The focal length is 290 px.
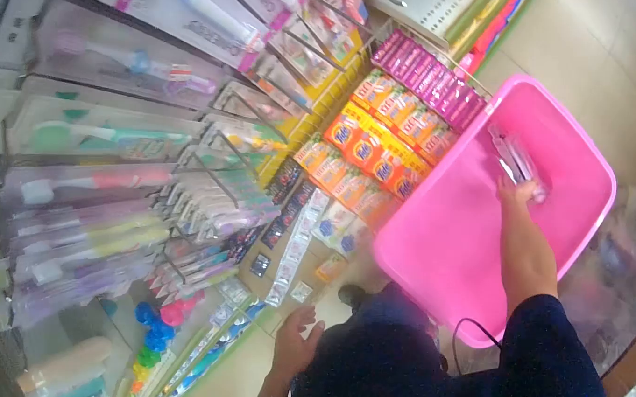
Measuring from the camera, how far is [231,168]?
538 millimetres

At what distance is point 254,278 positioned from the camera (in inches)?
34.85

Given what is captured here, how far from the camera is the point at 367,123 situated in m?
0.691

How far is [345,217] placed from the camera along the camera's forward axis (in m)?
0.770

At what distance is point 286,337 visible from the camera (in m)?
0.470

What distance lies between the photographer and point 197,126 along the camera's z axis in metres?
0.303

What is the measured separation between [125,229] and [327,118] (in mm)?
627

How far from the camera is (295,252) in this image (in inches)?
33.15

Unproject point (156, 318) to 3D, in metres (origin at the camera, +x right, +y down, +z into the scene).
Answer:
(-0.391, 0.291, 0.576)

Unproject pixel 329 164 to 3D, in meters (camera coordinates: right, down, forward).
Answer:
(0.031, -0.089, 0.763)

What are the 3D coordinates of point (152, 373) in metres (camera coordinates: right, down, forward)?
(-0.578, 0.608, 0.742)

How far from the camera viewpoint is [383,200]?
28.93 inches

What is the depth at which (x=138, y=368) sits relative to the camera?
0.709 meters
